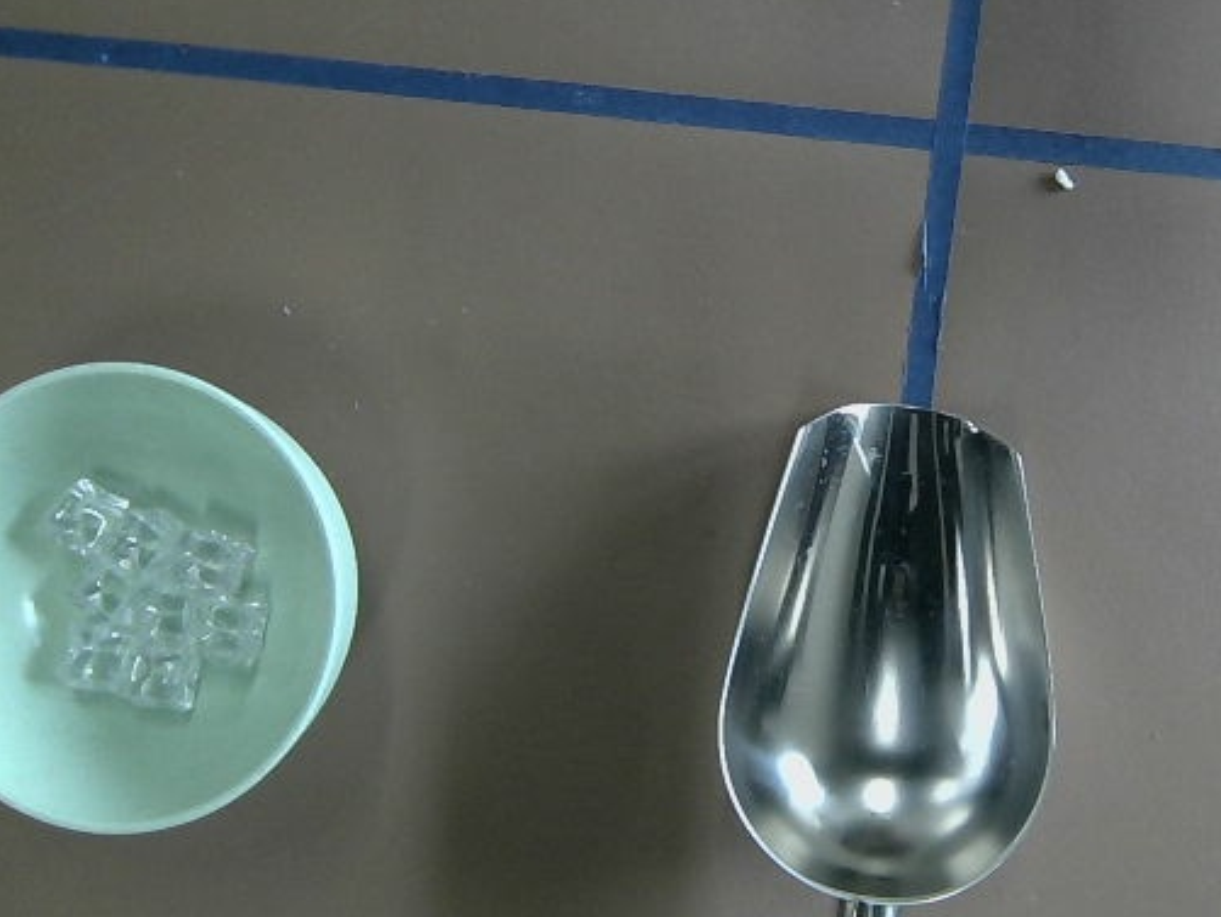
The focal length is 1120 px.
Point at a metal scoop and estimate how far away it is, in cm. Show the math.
Position in the image: (884, 706)
Opposite edges: (721, 719), (1051, 719)
Span in pixels = 1051 - 721 = 330 px
Physical span ≈ 9.9 cm
Distance from the camera = focal length × physical span / span in pixels = 1120 × 9.9 / 330 = 33.6 cm
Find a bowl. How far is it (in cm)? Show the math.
Position in the image: (83, 762)
Opposite edges: (176, 373), (176, 825)
Span in pixels = 825 - 373 = 452 px
Physical span ≈ 13.2 cm
Distance from the camera = focal length × physical span / span in pixels = 1120 × 13.2 / 452 = 32.7 cm
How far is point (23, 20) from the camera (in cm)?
38.3
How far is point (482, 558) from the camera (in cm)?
37.5
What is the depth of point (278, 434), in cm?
33.8
